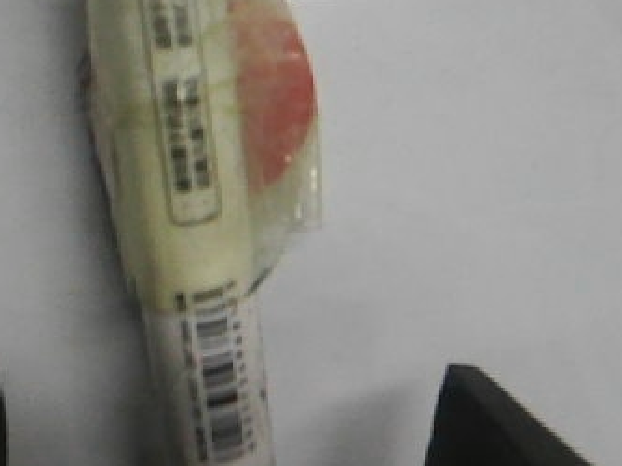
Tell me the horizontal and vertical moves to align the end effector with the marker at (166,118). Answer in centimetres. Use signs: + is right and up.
(-0.5, 4.2)
